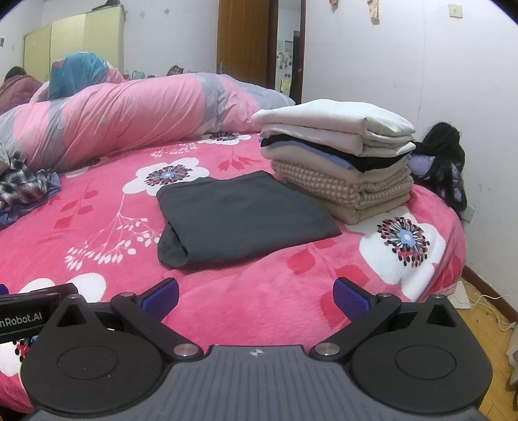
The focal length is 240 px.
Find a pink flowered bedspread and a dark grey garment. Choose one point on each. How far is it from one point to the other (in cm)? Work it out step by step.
Pink flowered bedspread: at (94, 237), depth ~ 37.9 cm
Dark grey garment: at (220, 222), depth ~ 37.7 cm
Gap in the image plane ~ 24.8 cm
Depth gap = 37.9 - 37.7 = 0.2 cm
Total distance = sqrt(gap in the image plane**2 + depth gap**2) = sqrt(24.8**2 + 0.2**2) = 24.8 cm
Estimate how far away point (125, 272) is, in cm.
30.8
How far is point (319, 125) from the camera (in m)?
0.368
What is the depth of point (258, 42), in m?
2.121
